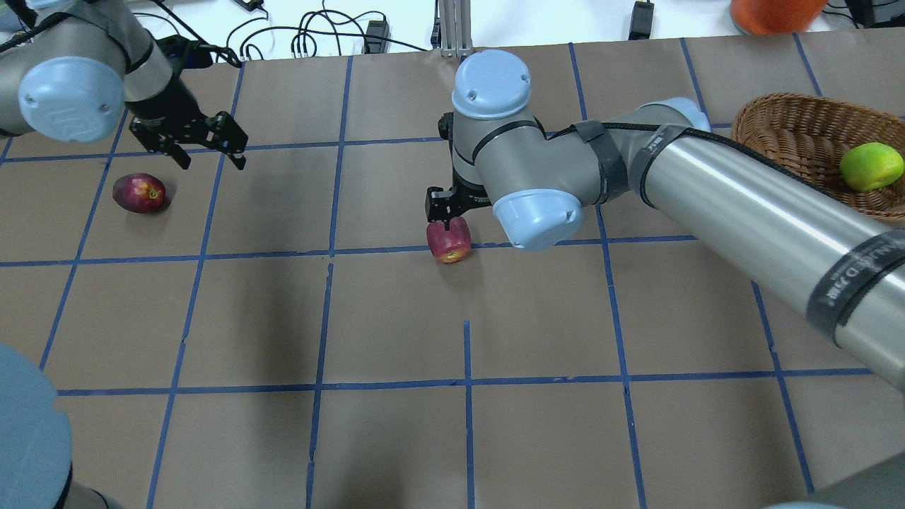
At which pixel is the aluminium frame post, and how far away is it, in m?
(455, 15), 0.973 m
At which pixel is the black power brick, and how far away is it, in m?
(642, 18), 1.161 m
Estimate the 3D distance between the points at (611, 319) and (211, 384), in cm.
66.8
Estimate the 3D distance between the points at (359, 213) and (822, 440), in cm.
82.8
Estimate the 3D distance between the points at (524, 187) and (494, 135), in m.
0.066
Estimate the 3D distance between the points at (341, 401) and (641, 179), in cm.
56.9
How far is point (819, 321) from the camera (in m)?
0.312
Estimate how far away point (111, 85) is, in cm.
47.1
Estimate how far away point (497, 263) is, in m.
0.865
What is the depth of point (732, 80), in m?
0.997
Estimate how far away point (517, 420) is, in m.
0.758
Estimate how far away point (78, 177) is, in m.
0.995
